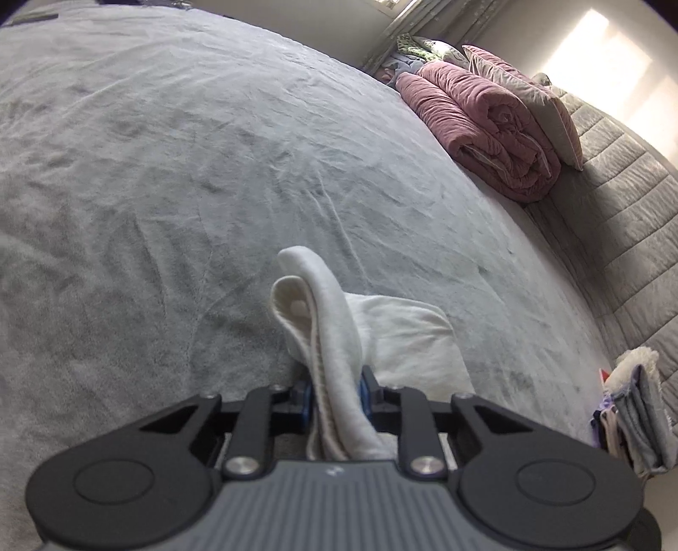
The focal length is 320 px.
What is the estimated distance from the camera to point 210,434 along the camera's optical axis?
0.255 feet

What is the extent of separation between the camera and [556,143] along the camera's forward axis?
805mm

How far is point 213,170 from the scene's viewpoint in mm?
239

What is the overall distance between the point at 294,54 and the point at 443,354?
957mm

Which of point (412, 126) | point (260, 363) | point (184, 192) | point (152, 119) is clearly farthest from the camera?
point (412, 126)

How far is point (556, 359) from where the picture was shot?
412mm

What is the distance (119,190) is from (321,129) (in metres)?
0.329

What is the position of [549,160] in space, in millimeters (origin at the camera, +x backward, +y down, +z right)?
(-870, -499, 776)

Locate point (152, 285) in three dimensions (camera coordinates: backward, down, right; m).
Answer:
(-0.156, -0.007, -0.101)

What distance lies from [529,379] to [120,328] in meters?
0.397

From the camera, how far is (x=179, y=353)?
14.5 cm

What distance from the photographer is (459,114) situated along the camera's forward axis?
829mm

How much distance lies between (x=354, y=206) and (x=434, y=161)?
45.8cm

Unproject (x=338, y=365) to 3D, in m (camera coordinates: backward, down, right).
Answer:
(-0.120, 0.025, 0.002)

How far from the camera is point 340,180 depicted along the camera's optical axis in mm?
342

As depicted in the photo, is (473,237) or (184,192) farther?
(473,237)

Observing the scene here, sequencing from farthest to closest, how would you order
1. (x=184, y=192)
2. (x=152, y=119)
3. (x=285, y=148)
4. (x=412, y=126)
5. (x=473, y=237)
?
(x=412, y=126) → (x=473, y=237) → (x=285, y=148) → (x=152, y=119) → (x=184, y=192)

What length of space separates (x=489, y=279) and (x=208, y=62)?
58.2 centimetres

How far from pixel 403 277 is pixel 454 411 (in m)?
0.212

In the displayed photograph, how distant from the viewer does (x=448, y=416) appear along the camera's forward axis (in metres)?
0.091

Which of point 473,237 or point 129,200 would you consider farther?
point 473,237

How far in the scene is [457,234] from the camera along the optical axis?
44.5cm

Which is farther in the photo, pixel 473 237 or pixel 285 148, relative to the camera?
pixel 473 237
